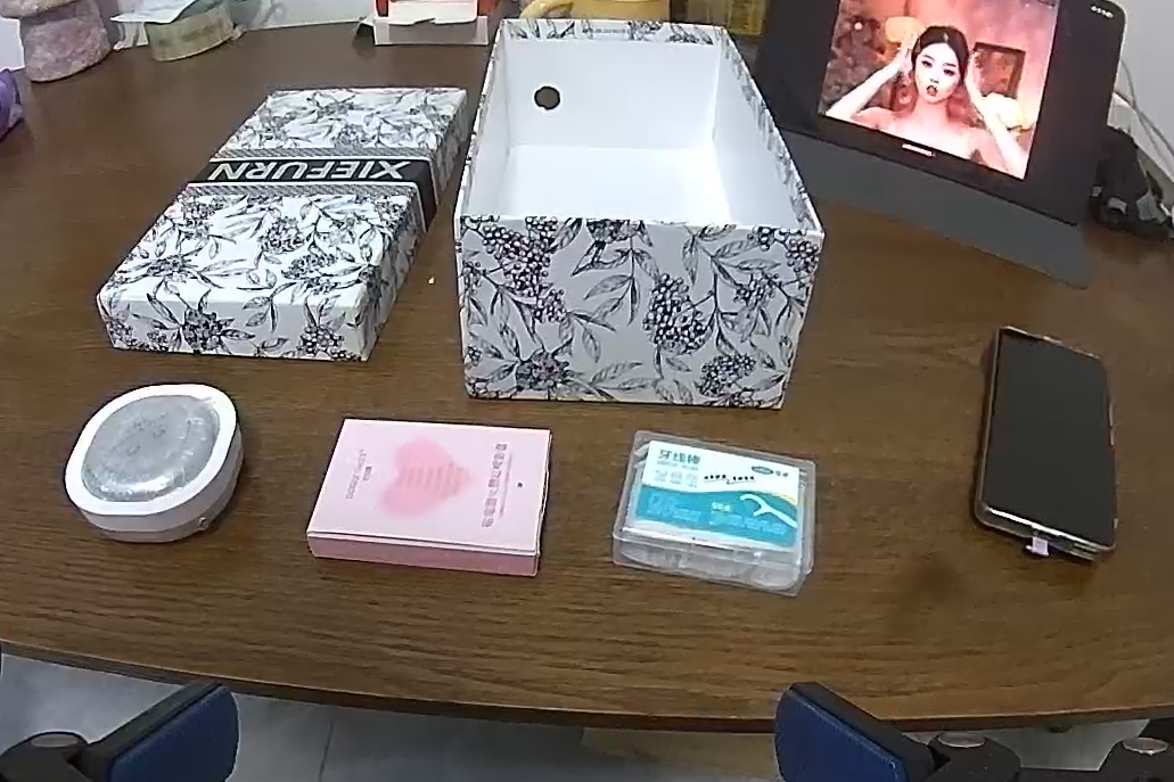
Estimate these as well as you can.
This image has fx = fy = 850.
Between the floral box at (x=617, y=141) and the pink palette box at (x=452, y=496), the one that lies farther from the camera is the floral box.
To fit around the pink palette box at (x=452, y=496), the fingers should spread ninety millimetres.
